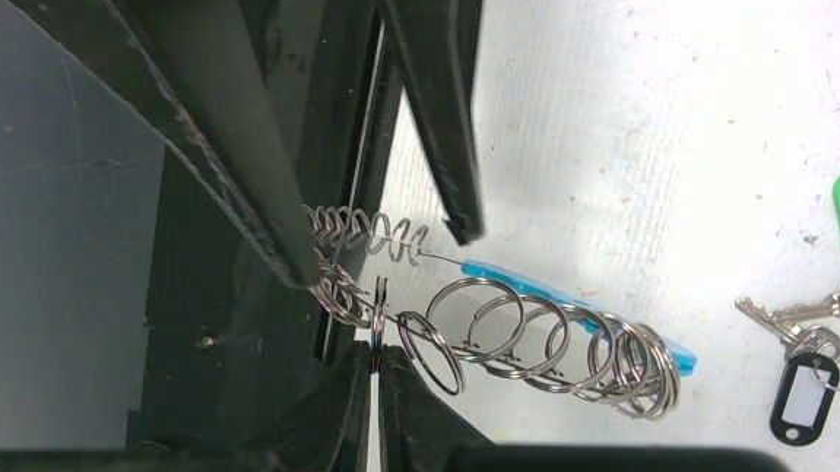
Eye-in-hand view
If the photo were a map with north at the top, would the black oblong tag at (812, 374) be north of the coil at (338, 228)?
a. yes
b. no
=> b
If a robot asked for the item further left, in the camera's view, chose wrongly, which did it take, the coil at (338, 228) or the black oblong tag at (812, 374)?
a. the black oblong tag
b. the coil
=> a
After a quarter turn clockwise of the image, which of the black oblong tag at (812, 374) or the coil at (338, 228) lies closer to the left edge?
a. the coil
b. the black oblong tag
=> b
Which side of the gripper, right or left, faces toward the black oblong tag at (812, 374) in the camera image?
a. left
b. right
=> b
